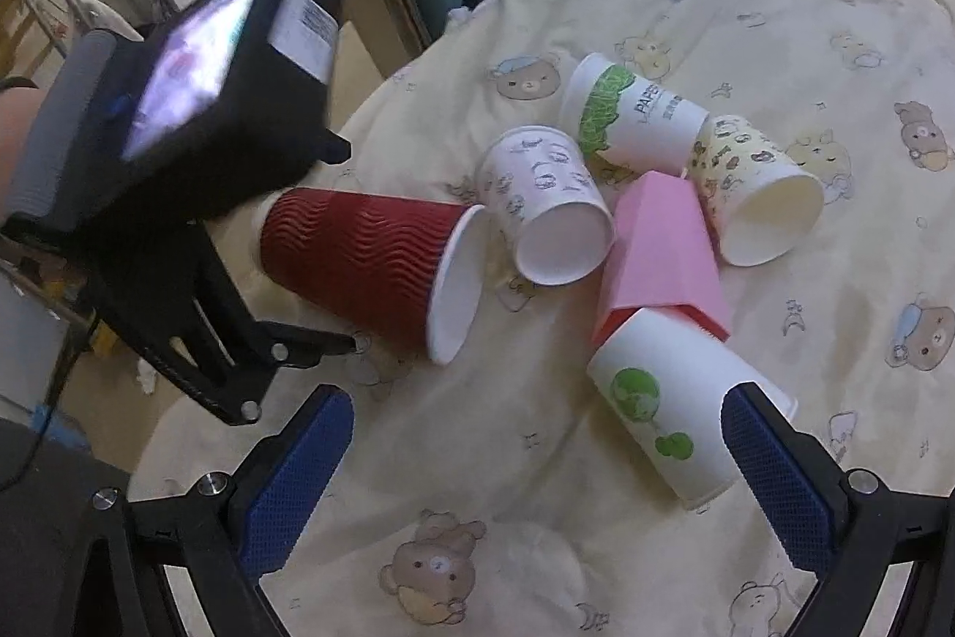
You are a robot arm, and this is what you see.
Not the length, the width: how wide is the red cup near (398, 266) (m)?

0.069m.

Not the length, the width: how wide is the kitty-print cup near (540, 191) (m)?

0.052m.

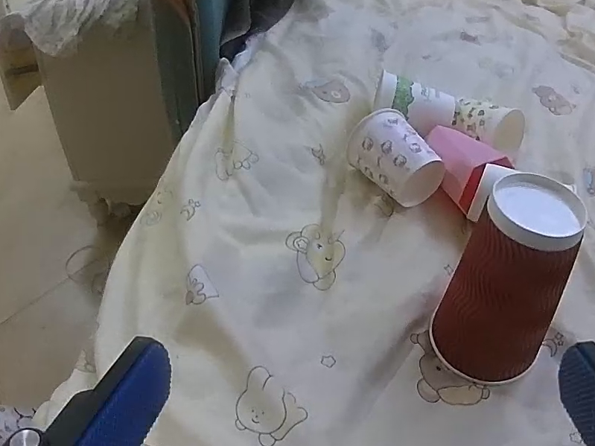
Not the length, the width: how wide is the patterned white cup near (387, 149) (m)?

0.058m.

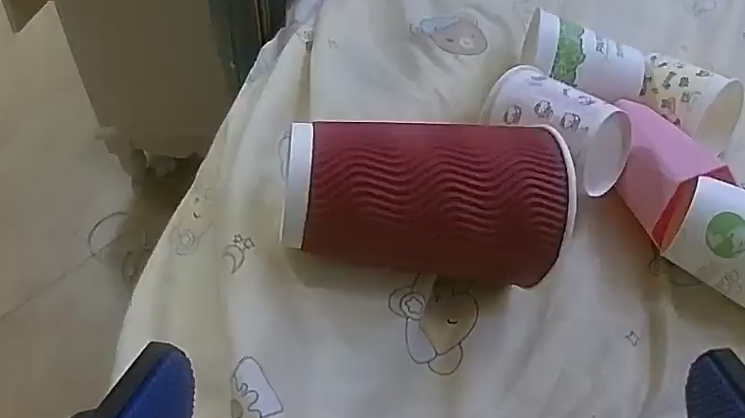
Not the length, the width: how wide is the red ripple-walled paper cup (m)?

0.069m.

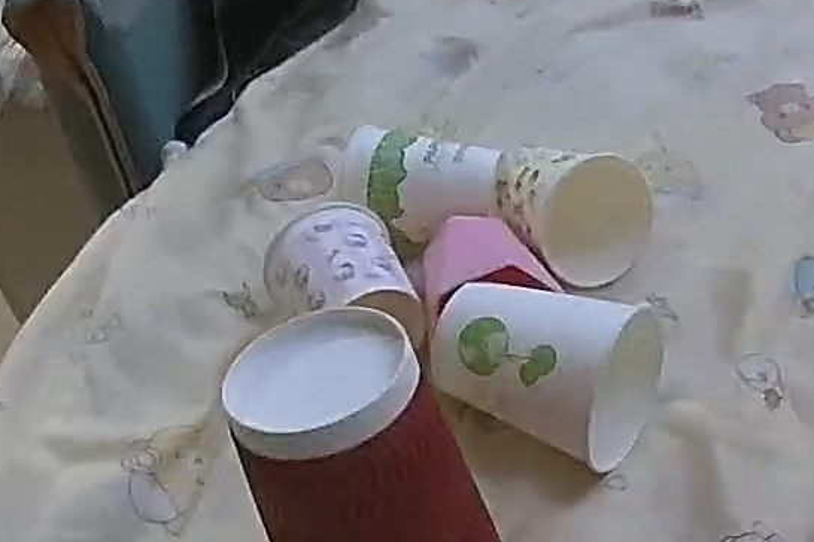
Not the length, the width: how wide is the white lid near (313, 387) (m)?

0.059m.

